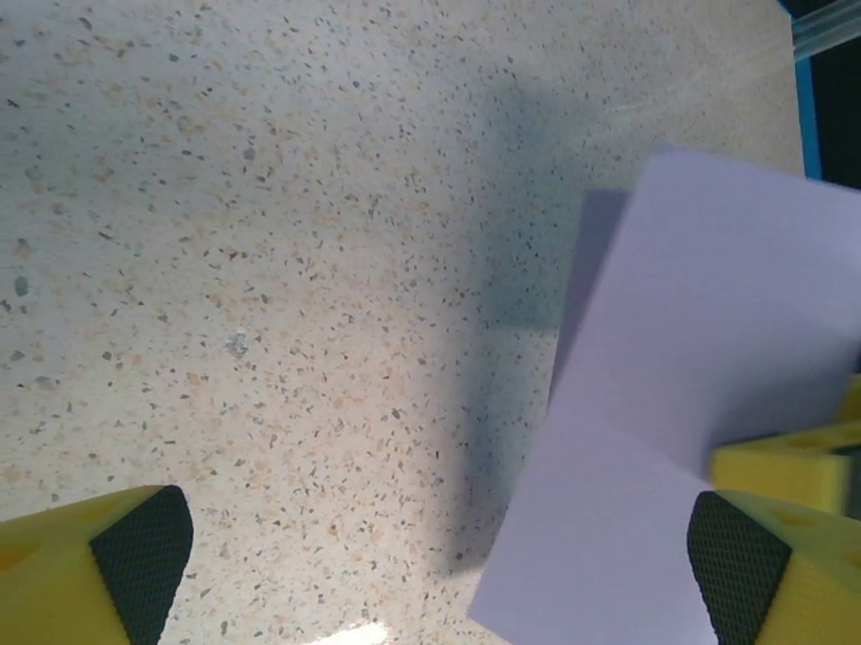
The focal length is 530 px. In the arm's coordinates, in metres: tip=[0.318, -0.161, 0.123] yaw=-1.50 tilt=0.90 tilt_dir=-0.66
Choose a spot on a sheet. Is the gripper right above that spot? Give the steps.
Sheet: at (700, 390)
Where the gripper would land: (227, 458)
Gap right in the image ≈ 0.121 m
Gap up in the image ≈ 0.024 m
Image right, in the arm's axes = (cos(yaw), sin(yaw)) = (cos(-1.50), sin(-1.50)) = (0.071, -0.997)
Image up, in the arm's axes = (-sin(yaw), cos(yaw)) = (0.997, 0.071)
Move = gap right · image right + gap up · image up = 0.121 · (0.071, -0.997) + 0.024 · (0.997, 0.071) = (0.033, -0.119) m
New position = tip + move = (0.318, -0.161) + (0.033, -0.119) = (0.351, -0.280) m
Length of the move = √(0.033² + (-0.119)²) = 0.123 m
Lined up (within 0.02 m)? 0.123 ≥ 0.02, so no
